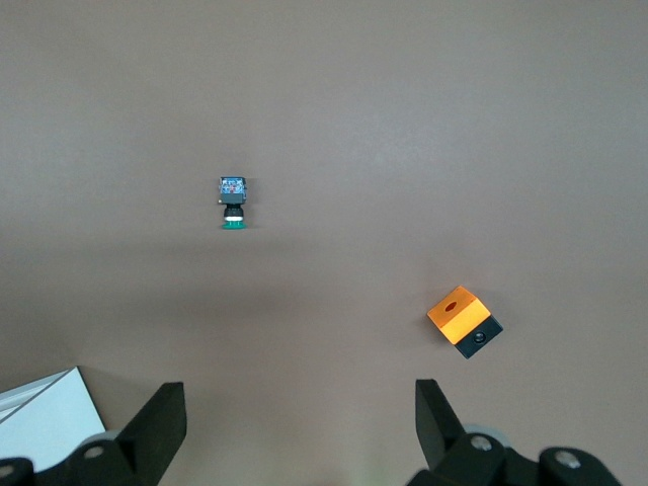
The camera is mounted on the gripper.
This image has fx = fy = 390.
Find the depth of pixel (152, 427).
0.122 m
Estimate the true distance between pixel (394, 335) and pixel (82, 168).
0.565 m
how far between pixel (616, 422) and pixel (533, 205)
0.422 m
